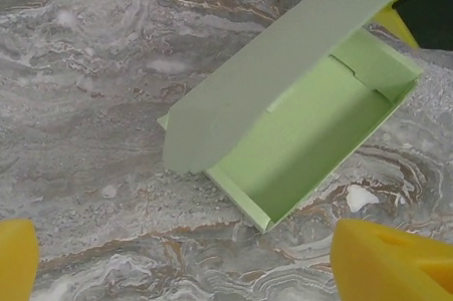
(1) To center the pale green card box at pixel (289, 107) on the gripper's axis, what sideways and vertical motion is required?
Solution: To line the gripper up with the pale green card box at pixel (289, 107) in its own frame, it should move 8.4 cm to the right and 7.1 cm down.
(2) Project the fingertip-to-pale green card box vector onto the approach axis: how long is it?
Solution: Still 20.6 cm.
